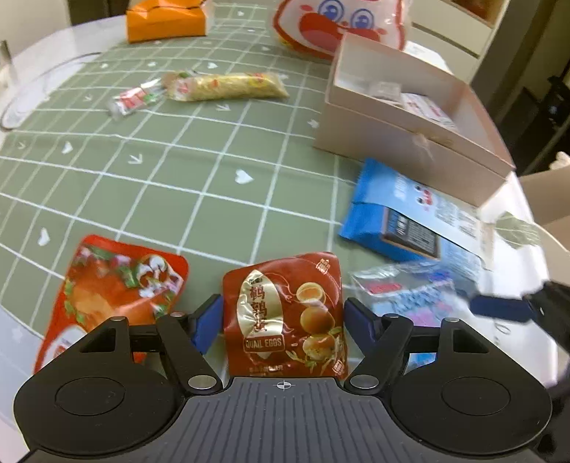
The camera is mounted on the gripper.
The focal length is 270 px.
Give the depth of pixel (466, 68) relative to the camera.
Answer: Roughly 37.2 in.
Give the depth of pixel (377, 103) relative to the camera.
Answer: Roughly 7.7 in.
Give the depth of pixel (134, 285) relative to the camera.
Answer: Roughly 5.7 in.
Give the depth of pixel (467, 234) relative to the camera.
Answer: Roughly 7.9 in.
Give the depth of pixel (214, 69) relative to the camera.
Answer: Roughly 12.3 in.
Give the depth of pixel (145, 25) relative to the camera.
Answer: Roughly 13.2 in.
